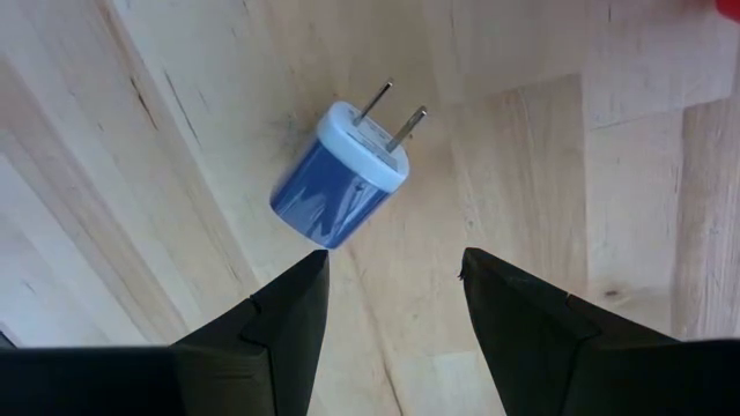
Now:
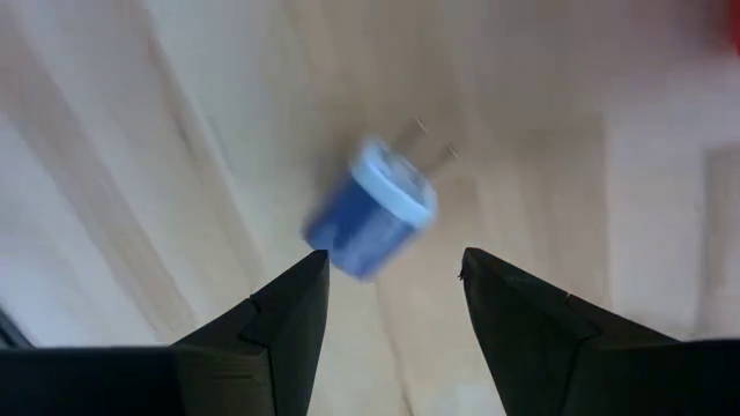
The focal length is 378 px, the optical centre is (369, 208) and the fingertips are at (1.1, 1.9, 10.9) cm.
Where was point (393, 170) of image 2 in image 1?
[363, 133]
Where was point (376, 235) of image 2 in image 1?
[346, 201]
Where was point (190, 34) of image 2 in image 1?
out of view
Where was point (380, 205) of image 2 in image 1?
[350, 170]
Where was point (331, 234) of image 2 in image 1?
[299, 201]
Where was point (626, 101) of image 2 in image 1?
[601, 59]
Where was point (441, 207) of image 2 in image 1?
[413, 170]
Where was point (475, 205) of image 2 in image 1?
[449, 168]
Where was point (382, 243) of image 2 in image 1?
[352, 210]
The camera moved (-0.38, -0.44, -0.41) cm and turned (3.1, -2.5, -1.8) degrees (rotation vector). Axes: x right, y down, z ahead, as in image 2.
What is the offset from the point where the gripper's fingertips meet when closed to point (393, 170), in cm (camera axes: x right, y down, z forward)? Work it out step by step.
Same point in image 1: (363, 133)
Lens distortion: small
With the camera's turn undone = (363, 133) rotated by (-3.1, 2.5, 1.8) degrees = (381, 154)
Shift in y = 154 − 170 = -16 px
Pixels from centre = 154 − 208 = -54 px
Depth = (focal length × move down − pixels from centre × move ahead) ÷ shift = (378 × (-0.44) − (-54) × (-0.41)) ÷ (-16) = (-166.32 − 22.14) ÷ (-16) = -188.46 ÷ (-16) = 11.8 cm
Right of the camera = (x − centre x) × depth ÷ focal length = (393 − 369) × 11.8 ÷ 378 = 0.7 cm
Down from the camera = (y − centre y) × depth ÷ focal length = (170 − 208) × 11.8 ÷ 378 = -1.2 cm
From the fingertips = (right, down, depth) − fingertips = (0.7, -1.2, 11.8) − (1.1, 1.9, 10.9) = (-0.4, -3.1, 0.9) cm
Between the fingers? no
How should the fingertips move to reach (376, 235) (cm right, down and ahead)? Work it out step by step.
Same point in image 1: (346, 201)
Lens distortion: small
With the camera's turn undone = (346, 201) rotated by (-3.1, 2.5, 1.8) degrees = (362, 221)
Shift in x = 362 − 376 = -14 px
Pixels from centre = 362 − 369 = -7 px
Depth = (focal length × move right − pixels from centre × move ahead) ÷ shift = (378 × (-0.38) − (-7) × (-0.41)) ÷ (-14) = (-143.64 − 2.87) ÷ (-14) = -146.51 ÷ (-14) = 10.5 cm
Right of the camera = (x − centre x) × depth ÷ focal length = (376 − 369) × 10.5 ÷ 378 = 0.2 cm
Down from the camera = (y − centre y) × depth ÷ focal length = (235 − 208) × 10.5 ÷ 378 = 0.8 cm
From the fingertips = (right, down, depth) − fingertips = (0.2, 0.8, 10.5) − (1.1, 1.9, 10.9) = (-0.9, -1.1, -0.4) cm
Between the fingers? maybe
